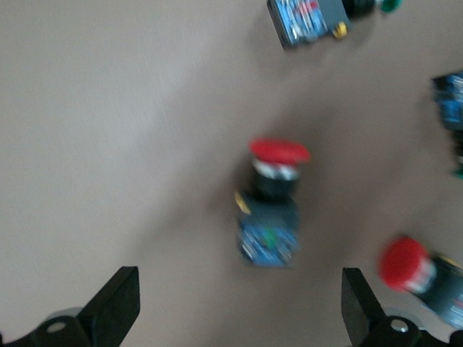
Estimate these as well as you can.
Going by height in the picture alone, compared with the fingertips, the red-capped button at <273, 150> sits higher.
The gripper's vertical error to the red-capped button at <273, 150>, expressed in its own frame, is 5.5 centimetres up.
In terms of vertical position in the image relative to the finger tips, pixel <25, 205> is further up.
